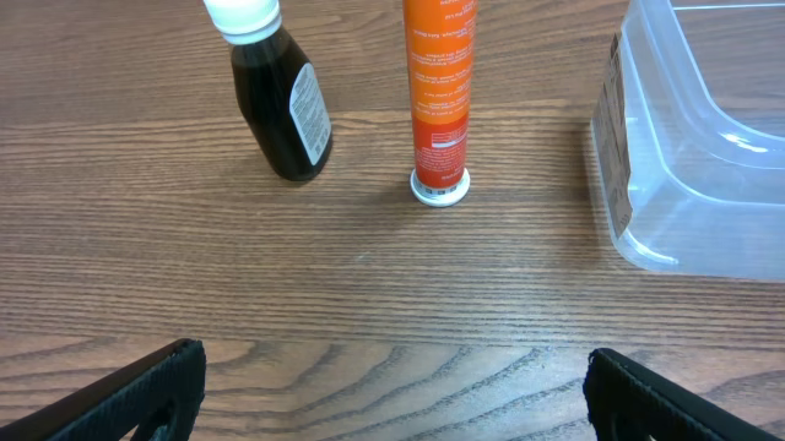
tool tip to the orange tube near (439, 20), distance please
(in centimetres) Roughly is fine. My estimate: 11 centimetres.
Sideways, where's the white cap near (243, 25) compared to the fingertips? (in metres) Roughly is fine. From here, 0.06 metres left.
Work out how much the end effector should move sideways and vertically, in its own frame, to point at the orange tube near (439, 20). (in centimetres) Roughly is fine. Move 2 centimetres right and 7 centimetres up.
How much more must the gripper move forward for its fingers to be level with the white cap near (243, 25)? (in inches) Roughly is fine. 5 inches ahead.
